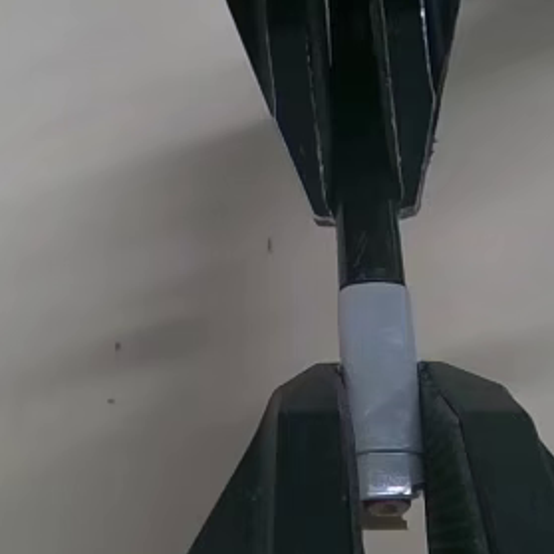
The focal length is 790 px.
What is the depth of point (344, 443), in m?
0.08
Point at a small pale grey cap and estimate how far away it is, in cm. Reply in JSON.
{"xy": [382, 370], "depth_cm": 9.4}
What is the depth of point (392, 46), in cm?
10.8
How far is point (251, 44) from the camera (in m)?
0.11
